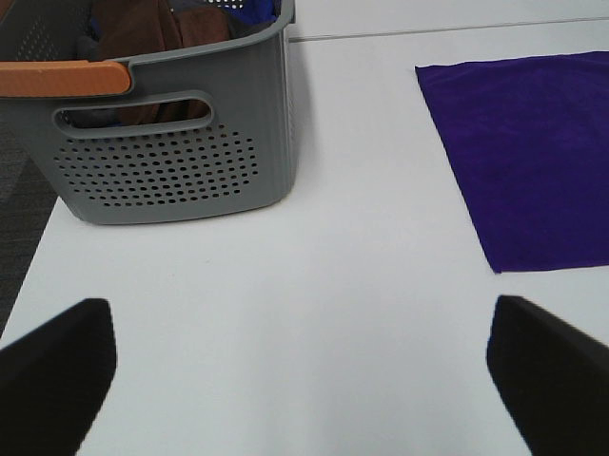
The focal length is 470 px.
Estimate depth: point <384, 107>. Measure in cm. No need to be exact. About 59 centimeters.
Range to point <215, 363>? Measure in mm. About 382 millimeters.
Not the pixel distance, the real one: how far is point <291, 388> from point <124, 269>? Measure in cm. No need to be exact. About 20 centimeters.
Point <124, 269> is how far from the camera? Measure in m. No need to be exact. About 0.45 meters.
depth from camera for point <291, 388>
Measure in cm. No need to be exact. About 36 centimeters.
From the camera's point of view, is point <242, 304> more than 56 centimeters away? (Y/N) N.
